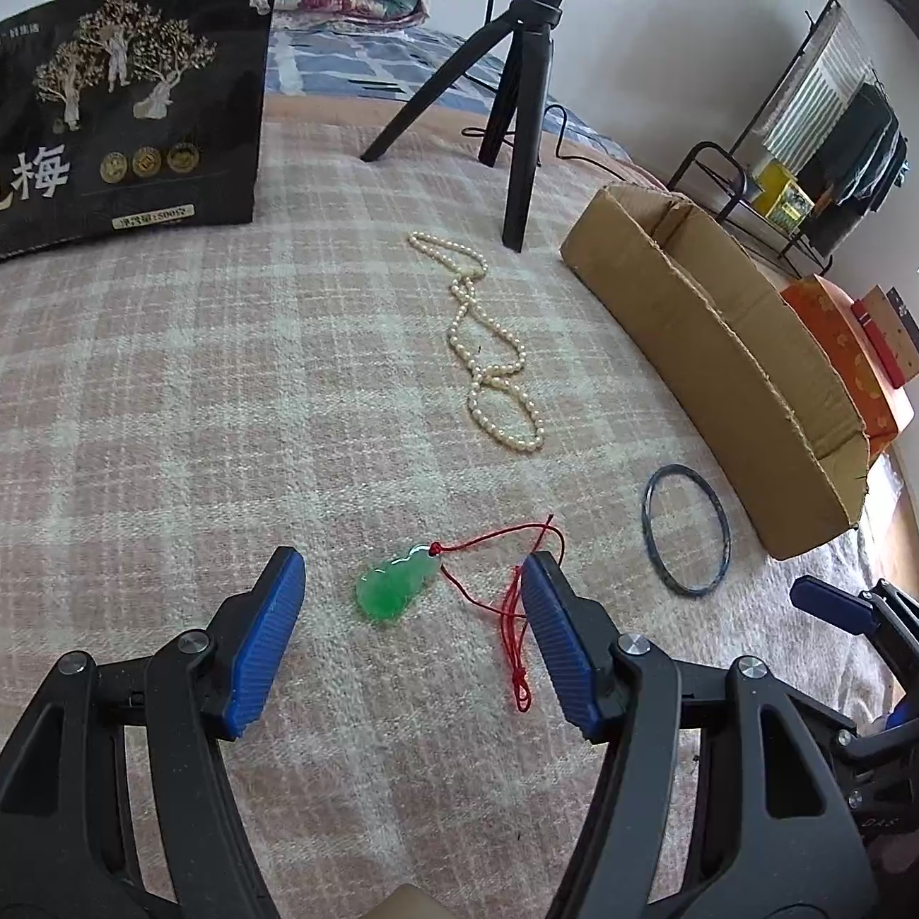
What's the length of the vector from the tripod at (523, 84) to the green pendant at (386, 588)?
28.7 centimeters
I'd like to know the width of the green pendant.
1.7 centimeters
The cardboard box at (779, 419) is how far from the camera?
16.4 centimeters
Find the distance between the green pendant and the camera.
13.9 centimeters
